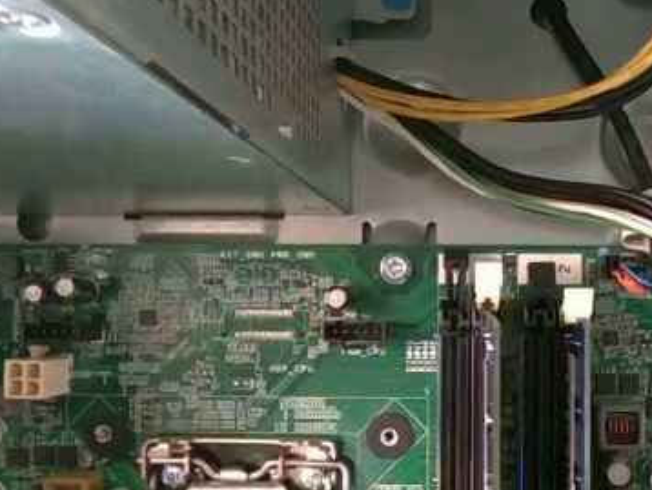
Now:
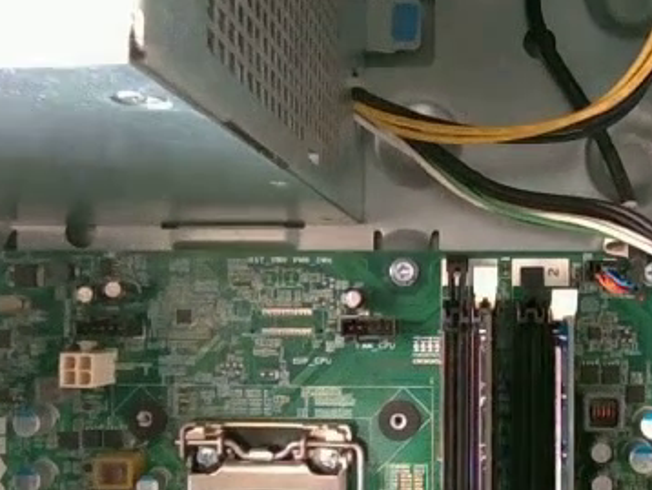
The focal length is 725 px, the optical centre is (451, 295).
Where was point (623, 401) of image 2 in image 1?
[644, 415]
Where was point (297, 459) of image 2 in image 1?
[275, 480]
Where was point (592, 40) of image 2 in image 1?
[608, 9]
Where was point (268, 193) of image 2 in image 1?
[236, 175]
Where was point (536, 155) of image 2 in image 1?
[544, 138]
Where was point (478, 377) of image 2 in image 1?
[479, 388]
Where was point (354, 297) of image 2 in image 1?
[338, 297]
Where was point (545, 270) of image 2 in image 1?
[556, 266]
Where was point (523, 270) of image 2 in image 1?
[531, 266]
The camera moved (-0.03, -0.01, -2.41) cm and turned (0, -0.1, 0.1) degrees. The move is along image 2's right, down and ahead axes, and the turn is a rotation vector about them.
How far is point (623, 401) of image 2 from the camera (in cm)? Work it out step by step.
Match in image 1: (644, 415)
Lens distortion: small
With the camera's turn undone = (644, 415) rotated by (0, 0.1, -0.1) degrees = (646, 415)
Shift in x = 646 - 623 = 23 px
Pixels from centre = 646 - 451 = 195 px
Depth = (focal length * move right - pixels from centre * move ahead) / shift = (725 * (-0.03) - 195 * (-2.41)) / 23 = (-21.75 - (-469.95)) / 23 = 448.2 / 23 = 19.5 cm
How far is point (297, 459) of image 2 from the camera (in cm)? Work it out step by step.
Match in image 1: (275, 480)
Lens distortion: small
With the camera's turn undone = (275, 480) rotated by (0, 0.1, -0.1) degrees = (277, 480)
Shift in y = 480 - 459 = 21 px
Pixels from centre = 480 - 295 = 185 px
Depth = (focal length * move down - pixels from centre * move ahead) / shift = (725 * (-0.01) - 185 * (-2.41)) / 21 = (-7.25 - (-445.85)) / 21 = 438.6 / 21 = 20.9 cm
